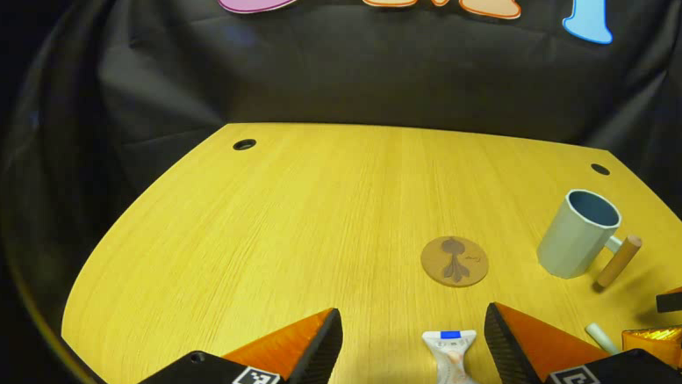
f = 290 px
> Give the depth of the surface at (352, 243) relative to the camera.
354 mm
> Less than 200 mm from the camera: is that where the surface at (478, 192) is? Yes or no?
No
> Which object, the surface at (342, 365) or the surface at (247, 143), has more distance to the camera?
The surface at (247, 143)
> Estimate the camera's range to the surface at (445, 210).
399 mm
